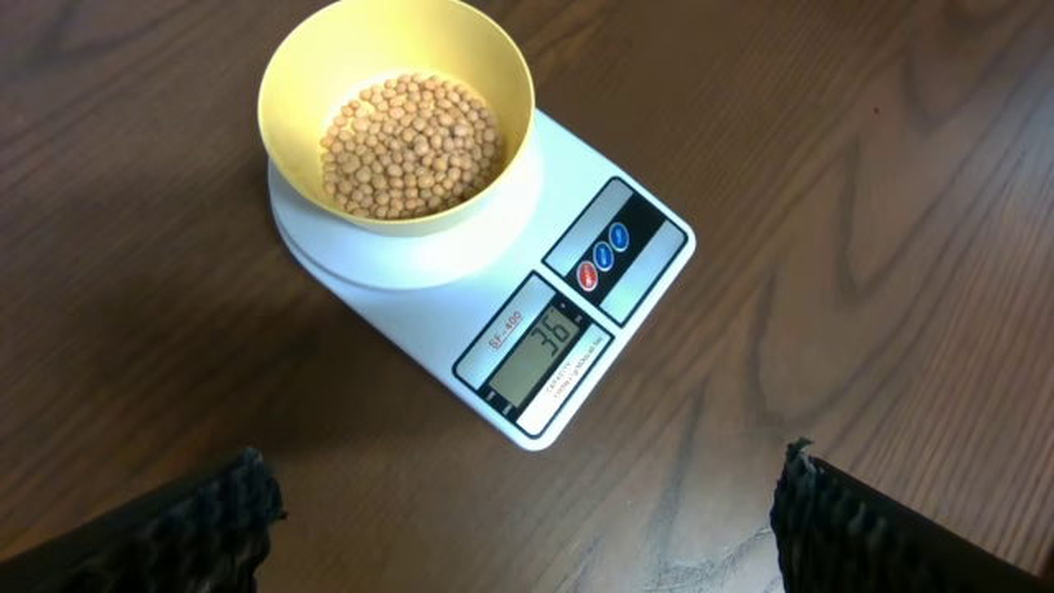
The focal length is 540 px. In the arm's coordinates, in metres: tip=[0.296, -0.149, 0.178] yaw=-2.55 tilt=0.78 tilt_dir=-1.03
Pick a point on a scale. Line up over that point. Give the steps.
Scale: pixel (514, 297)
Spot straight below the gripper: (510, 481)
Gap right in the image ≈ -0.001 m
Gap up in the image ≈ 0.091 m
Image right, in the arm's axes = (cos(yaw), sin(yaw)) = (cos(-2.55), sin(-2.55)) = (-0.830, -0.558)
Image up, in the arm's axes = (-sin(yaw), cos(yaw)) = (0.558, -0.830)
Move = gap right × image right + gap up × image up = -0.001 × (-0.830, -0.558) + 0.091 × (0.558, -0.830) = (0.052, -0.075) m
Target = tip + move = (0.296, -0.149) + (0.052, -0.075) = (0.348, -0.224) m
Length of the move = √(0.052² + (-0.075)²) = 0.091 m
Lined up before the move (within 0.02 m)? 0.091 ≥ 0.02, so no
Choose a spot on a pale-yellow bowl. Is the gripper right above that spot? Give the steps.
Pale-yellow bowl: pixel (364, 42)
Spot straight below the gripper: (510, 481)
Gap right in the image ≈ -0.077 m
Gap up in the image ≈ 0.205 m
Image right, in the arm's axes = (cos(yaw), sin(yaw)) = (cos(-2.55), sin(-2.55)) = (-0.830, -0.558)
Image up, in the arm's axes = (-sin(yaw), cos(yaw)) = (0.558, -0.830)
Move = gap right × image right + gap up × image up = -0.077 × (-0.830, -0.558) + 0.205 × (0.558, -0.830) = (0.178, -0.127) m
Target = tip + move = (0.296, -0.149) + (0.178, -0.127) = (0.474, -0.276) m
Length of the move = √(0.178² + (-0.127)²) = 0.219 m
Lined up (within 0.02 m)? 0.219 ≥ 0.02, so no
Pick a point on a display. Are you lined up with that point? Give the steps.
Display: pixel (550, 336)
Spot straight below the gripper: (510, 481)
Gap right in the image ≈ 0.019 m
Gap up in the image ≈ 0.071 m
Image right, in the arm's axes = (cos(yaw), sin(yaw)) = (cos(-2.55), sin(-2.55)) = (-0.830, -0.558)
Image up, in the arm's axes = (-sin(yaw), cos(yaw)) = (0.558, -0.830)
Move = gap right × image right + gap up × image up = 0.019 × (-0.830, -0.558) + 0.071 × (0.558, -0.830) = (0.024, -0.070) m
Target = tip + move = (0.296, -0.149) + (0.024, -0.070) = (0.320, -0.219) m
Length of the move = √(0.024² + (-0.070)²) = 0.074 m
Lined up (within 0.02 m)? 0.074 ≥ 0.02, so no
